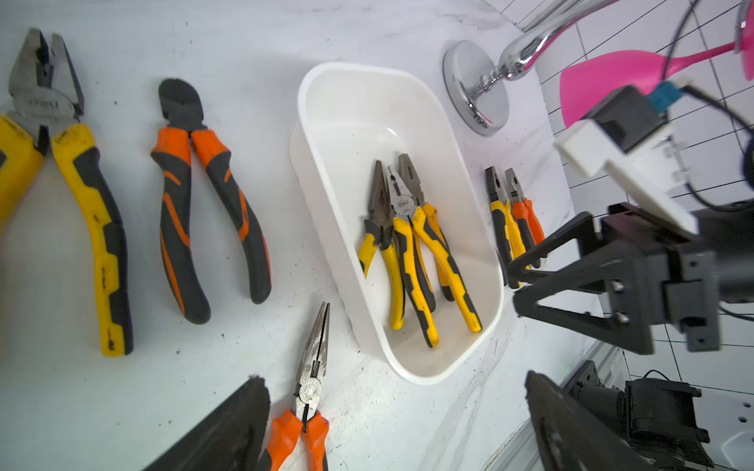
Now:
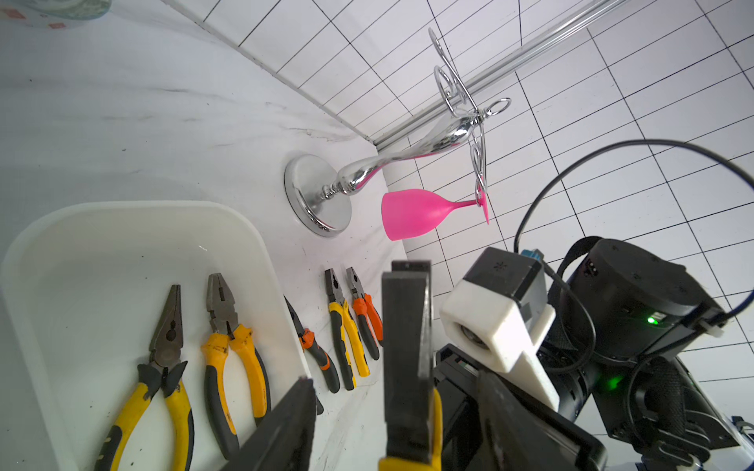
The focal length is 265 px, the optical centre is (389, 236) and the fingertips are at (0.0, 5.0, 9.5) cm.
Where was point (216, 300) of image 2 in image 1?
[406, 177]
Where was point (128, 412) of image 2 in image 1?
[365, 252]
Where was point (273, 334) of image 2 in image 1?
[457, 214]
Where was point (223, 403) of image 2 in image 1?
[422, 265]
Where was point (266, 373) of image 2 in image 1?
[449, 251]
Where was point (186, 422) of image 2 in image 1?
[399, 272]
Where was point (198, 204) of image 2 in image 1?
[397, 73]
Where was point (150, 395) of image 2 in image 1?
[376, 243]
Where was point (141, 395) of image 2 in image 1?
[371, 242]
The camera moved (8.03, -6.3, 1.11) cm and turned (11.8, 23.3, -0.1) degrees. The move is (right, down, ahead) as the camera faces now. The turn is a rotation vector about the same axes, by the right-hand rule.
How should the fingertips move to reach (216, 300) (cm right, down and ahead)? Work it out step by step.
Same point in image 1: (406, 177)
Lens distortion: small
With the camera's turn undone = (406, 177) rotated by (-11.8, -23.3, 0.1) degrees = (295, 231)
Parallax in x = 295 - 216 = 79 px
Pixels from centre = 295 - 389 = -94 px
Depth = (focal length * move right - pixels from centre * move ahead) / parallax = (265 * 8.03 - (-94) * 1.11) / 79 = (2127.95 - (-104.34)) / 79 = 2232.29 / 79 = 28.3 cm
Right of the camera ~ -18.7 cm
Down from the camera ~ 6.4 cm
Offset = (right, down, depth) - fingertips = (-18.7, 6.4, 28.3) - (0.0, 5.0, 9.5) = (-18.7, 1.4, 18.8) cm
Would the fingertips close on that exact spot? no
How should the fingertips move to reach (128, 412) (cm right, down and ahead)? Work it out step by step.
Same point in image 1: (365, 252)
Lens distortion: small
With the camera's turn undone = (365, 252) rotated by (-11.8, -23.3, 0.1) degrees = (241, 315)
Parallax in x = 241 - 128 = 113 px
Pixels from centre = 241 - 389 = -148 px
Depth = (focal length * move right - pixels from centre * move ahead) / parallax = (265 * 8.03 - (-148) * 1.11) / 113 = (2127.95 - (-164.28)) / 113 = 2292.23 / 113 = 20.3 cm
Right of the camera ~ -20.2 cm
Down from the camera ~ 12.7 cm
Offset = (right, down, depth) - fingertips = (-20.2, 12.7, 20.3) - (0.0, 5.0, 9.5) = (-20.2, 7.7, 10.8) cm
Would the fingertips close on that exact spot? no
